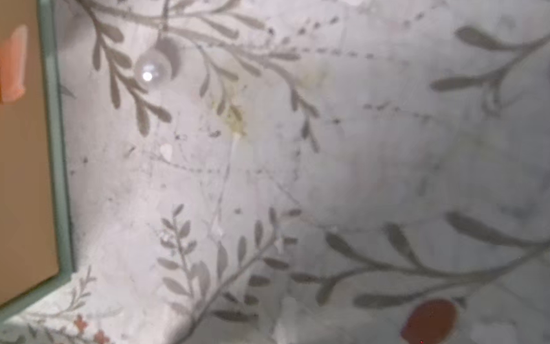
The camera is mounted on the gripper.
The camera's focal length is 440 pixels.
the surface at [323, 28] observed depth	8.5 centimeters
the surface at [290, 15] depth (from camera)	8.5 centimeters
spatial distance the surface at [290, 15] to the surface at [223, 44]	1.4 centimeters
